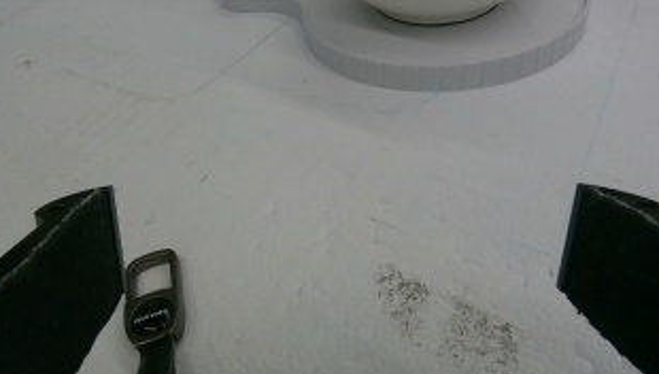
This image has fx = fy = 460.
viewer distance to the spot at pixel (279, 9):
33.0 centimeters
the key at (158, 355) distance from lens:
14.5 centimeters
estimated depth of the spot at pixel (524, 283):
16.3 centimeters
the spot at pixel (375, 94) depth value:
25.0 centimeters
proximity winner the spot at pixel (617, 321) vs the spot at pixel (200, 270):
the spot at pixel (617, 321)
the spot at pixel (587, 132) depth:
21.3 centimeters
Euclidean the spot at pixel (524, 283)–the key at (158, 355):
12.4 centimeters
